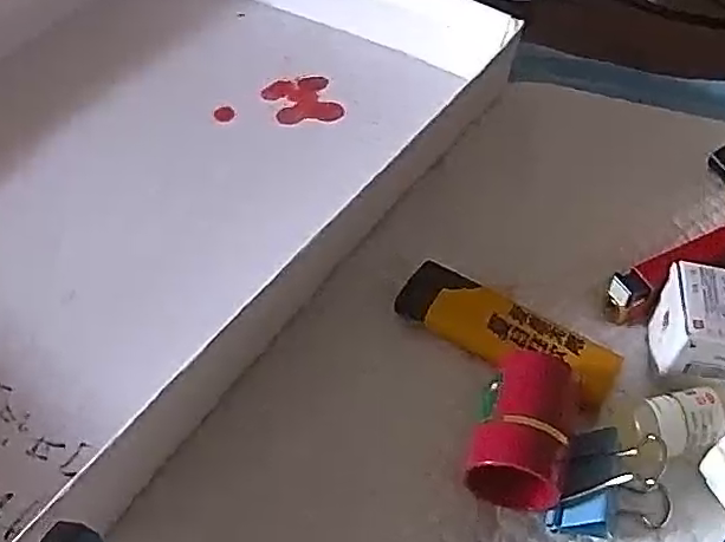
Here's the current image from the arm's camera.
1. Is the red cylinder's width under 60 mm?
yes
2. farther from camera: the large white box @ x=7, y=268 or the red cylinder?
the large white box
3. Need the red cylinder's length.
approximately 49 mm
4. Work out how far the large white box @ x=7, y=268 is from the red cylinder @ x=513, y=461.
approximately 203 mm
